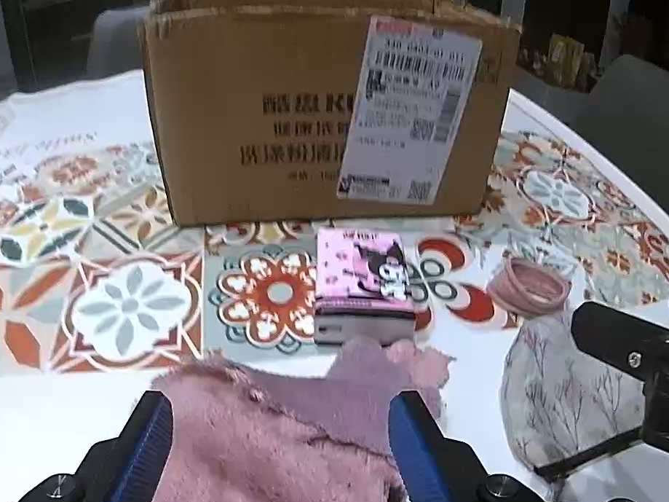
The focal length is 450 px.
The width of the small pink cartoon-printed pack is 4.7 centimetres.
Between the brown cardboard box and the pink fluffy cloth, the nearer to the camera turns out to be the pink fluffy cloth.
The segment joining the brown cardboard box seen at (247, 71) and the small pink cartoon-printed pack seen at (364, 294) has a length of 13.9 centimetres.
